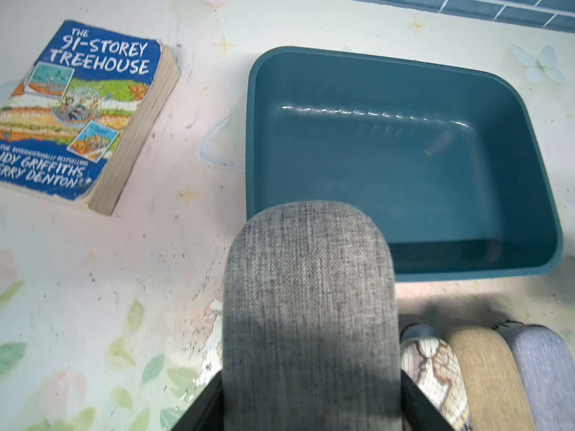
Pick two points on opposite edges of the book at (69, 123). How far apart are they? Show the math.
Actual size ~ 19.5 cm
Edges: (35, 193), (114, 32)
Apparent size = sqrt((114 - 35)**2 + (193 - 32)**2) = 179 px
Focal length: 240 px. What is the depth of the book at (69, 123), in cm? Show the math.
Depth = focal length * actual size / apparent size = 240 * 19.5 / 179 = 26.1 cm
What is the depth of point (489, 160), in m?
0.353
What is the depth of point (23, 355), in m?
0.227
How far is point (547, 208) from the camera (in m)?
0.281
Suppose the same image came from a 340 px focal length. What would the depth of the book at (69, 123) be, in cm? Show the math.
Depth = focal length * actual size / apparent size = 340 * 19.5 / 179 = 37.0 cm
